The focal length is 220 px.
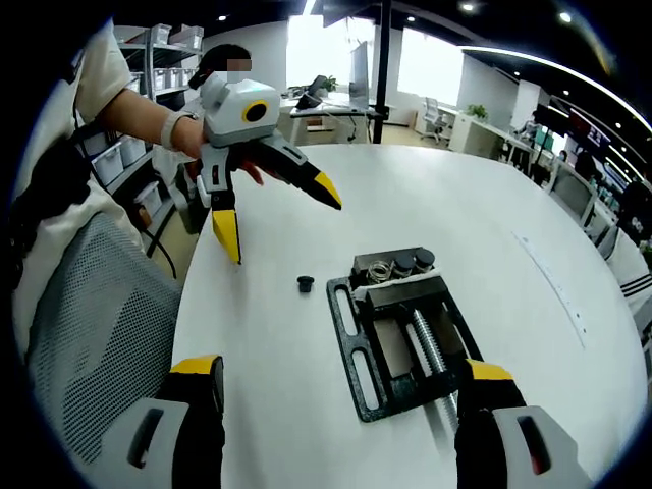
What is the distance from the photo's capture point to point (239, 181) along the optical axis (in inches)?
16.45

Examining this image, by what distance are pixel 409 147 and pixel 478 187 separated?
287 mm

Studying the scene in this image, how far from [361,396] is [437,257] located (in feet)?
0.687

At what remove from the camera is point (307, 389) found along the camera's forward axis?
16.3 centimetres

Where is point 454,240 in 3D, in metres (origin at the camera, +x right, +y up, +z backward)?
(0.188, 0.028, -0.305)

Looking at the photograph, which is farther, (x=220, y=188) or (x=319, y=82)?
(x=319, y=82)

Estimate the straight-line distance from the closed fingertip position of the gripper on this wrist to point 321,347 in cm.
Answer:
7.2

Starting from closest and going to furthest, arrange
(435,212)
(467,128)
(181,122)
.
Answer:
(181,122), (435,212), (467,128)

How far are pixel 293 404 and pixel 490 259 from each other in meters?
0.334

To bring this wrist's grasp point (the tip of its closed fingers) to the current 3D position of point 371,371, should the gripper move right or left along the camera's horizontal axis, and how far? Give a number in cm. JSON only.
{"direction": "right", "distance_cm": 2.8}

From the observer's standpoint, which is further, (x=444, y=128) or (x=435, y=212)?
(x=444, y=128)

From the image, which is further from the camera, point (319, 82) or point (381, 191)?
point (319, 82)

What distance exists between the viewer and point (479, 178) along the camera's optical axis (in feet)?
1.673

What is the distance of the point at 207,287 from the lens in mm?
231

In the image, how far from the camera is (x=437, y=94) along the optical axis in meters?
3.210

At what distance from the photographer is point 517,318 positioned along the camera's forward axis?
0.678 feet

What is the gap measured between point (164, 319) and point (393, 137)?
13.429ft

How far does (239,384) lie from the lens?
0.160 meters

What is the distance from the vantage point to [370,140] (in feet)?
2.738

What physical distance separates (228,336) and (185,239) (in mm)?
1701

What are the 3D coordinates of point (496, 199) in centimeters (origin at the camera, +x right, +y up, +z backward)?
(41.6, 15.5, -43.1)

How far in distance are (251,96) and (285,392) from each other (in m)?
0.268

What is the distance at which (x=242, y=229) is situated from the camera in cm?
30.6

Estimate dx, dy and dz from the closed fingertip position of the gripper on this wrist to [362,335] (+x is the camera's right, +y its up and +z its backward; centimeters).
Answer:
(2.1, -1.2, -7.1)

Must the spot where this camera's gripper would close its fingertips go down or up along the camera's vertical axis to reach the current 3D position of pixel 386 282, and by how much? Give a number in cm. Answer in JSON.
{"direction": "up", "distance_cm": 4.0}

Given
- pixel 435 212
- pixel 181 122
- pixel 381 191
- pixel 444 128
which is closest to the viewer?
pixel 181 122

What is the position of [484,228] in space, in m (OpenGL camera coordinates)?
(0.279, 0.057, -0.335)
